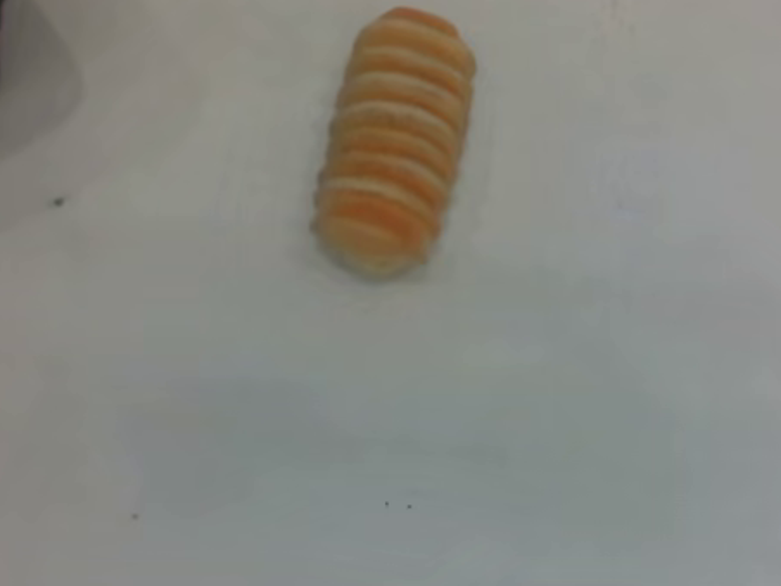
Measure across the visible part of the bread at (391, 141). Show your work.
Physical span ≈ 6.5 cm
Edge pixels: (329, 128), (462, 158)
Span in pixels = sqrt((462 - 329)^2 + (158 - 128)^2) = 136 px
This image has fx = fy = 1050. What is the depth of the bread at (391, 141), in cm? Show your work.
Depth = focal length * physical span / span in pixels = 1050 * 6.5 / 136 = 50.2 cm
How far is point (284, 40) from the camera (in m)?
0.560
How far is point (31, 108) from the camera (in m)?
0.536
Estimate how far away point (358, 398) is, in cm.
46.9
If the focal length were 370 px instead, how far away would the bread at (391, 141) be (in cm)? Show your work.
Depth = focal length * physical span / span in pixels = 370 * 6.5 / 136 = 17.7 cm
